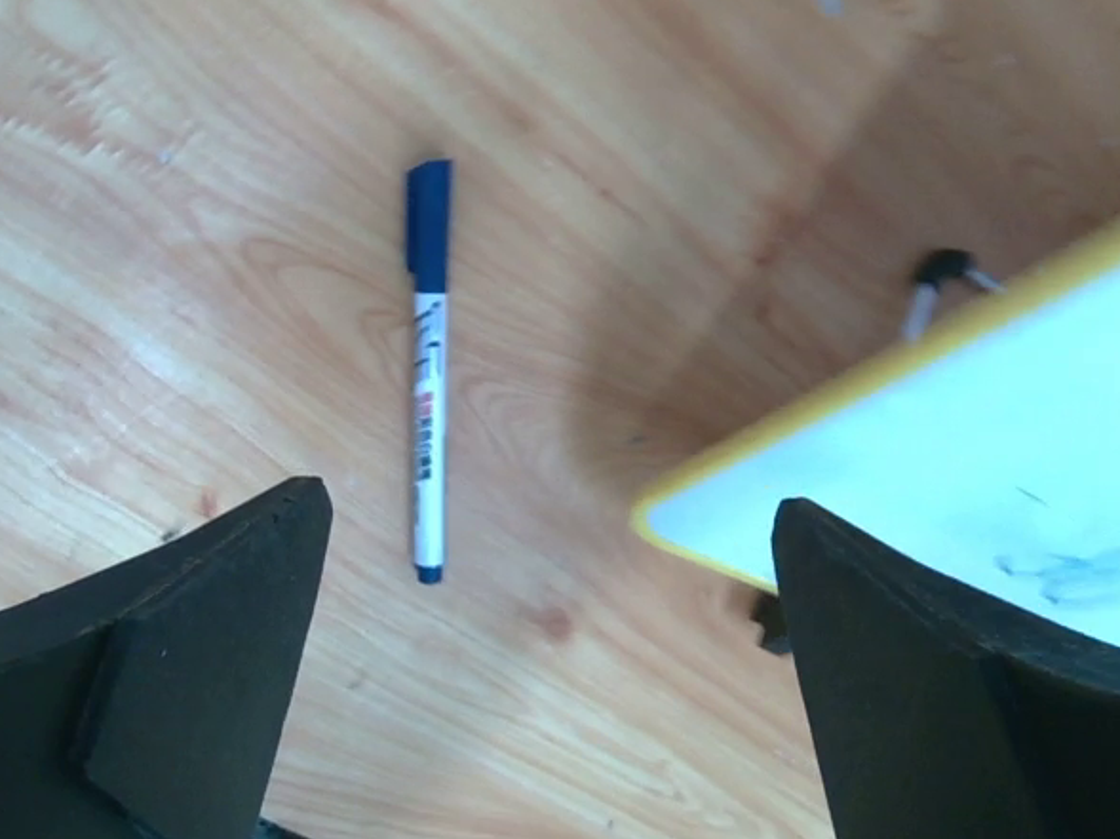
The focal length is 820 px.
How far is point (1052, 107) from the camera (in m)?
0.330
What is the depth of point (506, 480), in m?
0.293
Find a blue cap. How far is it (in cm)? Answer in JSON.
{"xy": [432, 174], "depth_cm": 25.7}
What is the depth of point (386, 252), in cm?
26.7
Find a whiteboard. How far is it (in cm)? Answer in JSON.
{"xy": [1092, 461], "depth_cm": 20.0}
